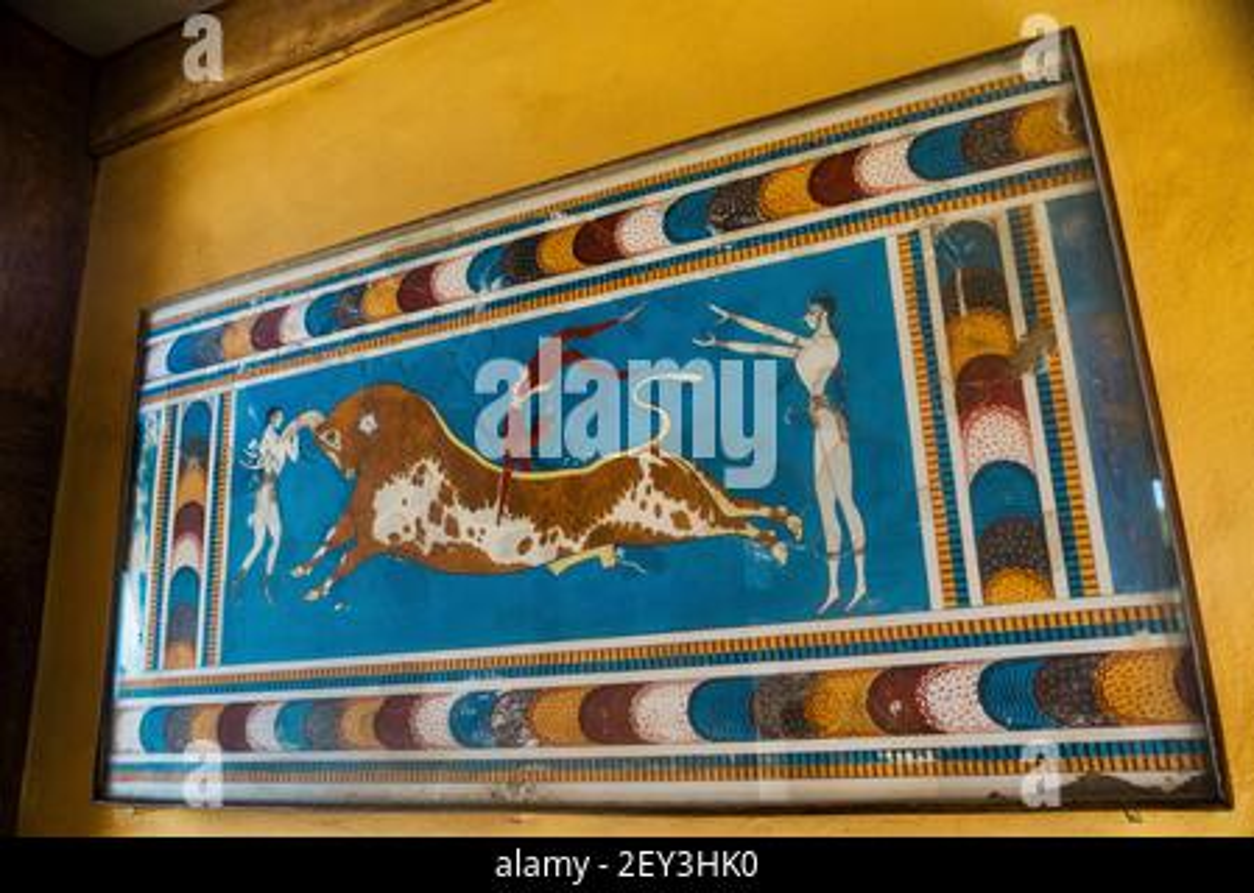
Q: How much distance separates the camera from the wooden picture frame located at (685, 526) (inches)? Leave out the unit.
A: 72.0
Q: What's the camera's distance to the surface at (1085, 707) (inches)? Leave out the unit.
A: 62.3
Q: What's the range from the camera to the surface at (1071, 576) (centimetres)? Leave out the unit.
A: 162.3
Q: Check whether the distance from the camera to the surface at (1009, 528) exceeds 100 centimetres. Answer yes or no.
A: yes
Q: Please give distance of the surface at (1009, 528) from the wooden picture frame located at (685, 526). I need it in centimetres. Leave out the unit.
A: 38.2
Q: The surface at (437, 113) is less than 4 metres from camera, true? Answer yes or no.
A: yes
